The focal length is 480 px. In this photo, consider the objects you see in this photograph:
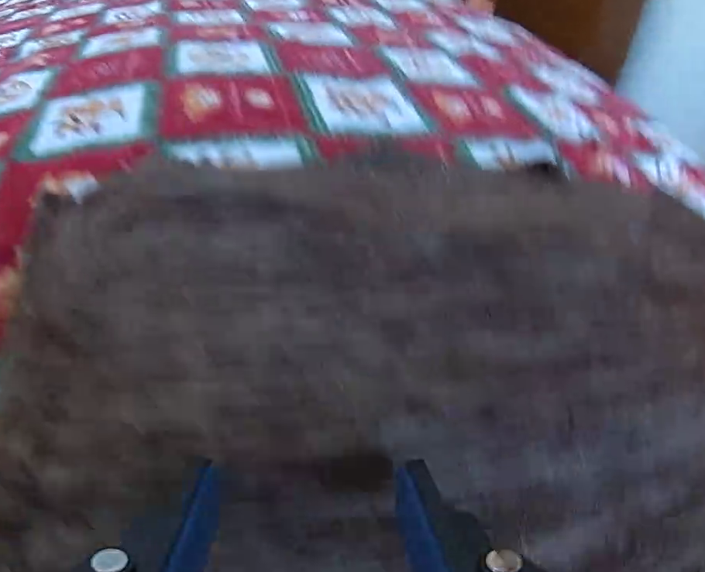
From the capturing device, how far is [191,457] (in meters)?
0.125

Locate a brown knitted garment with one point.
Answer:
(381, 335)

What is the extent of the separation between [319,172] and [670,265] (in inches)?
8.19

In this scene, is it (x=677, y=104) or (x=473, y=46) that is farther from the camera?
(x=677, y=104)

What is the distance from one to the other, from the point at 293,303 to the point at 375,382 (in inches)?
1.71

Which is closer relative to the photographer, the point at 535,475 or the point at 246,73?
the point at 535,475

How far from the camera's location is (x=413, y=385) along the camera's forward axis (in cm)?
15.6

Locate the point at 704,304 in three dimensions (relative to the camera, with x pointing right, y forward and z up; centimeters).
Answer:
(20.4, 21.9, -0.2)

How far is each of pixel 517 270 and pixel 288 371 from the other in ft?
0.363

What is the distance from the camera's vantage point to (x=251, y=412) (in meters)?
0.139

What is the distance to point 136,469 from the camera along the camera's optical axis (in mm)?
121

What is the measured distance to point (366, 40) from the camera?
458 millimetres

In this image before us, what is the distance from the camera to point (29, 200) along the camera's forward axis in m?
0.212

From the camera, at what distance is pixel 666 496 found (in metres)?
0.144

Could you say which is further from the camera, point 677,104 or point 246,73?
point 677,104

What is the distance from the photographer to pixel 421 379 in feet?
0.515

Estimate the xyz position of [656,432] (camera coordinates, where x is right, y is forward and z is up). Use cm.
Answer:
(12.9, 16.1, -5.5)

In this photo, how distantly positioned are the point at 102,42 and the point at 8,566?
486 millimetres
